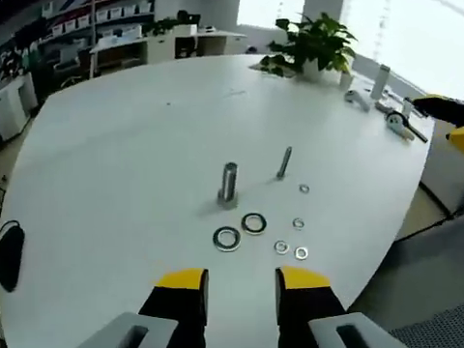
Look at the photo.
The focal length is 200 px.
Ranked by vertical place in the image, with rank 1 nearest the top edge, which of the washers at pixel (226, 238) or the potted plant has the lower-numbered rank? the potted plant
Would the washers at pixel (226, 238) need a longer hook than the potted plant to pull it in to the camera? no
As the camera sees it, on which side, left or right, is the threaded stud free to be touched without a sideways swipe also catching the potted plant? left
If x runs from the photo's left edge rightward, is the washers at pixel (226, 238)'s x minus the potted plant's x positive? no
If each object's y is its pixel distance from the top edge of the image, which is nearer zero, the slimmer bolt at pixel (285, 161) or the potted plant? the potted plant
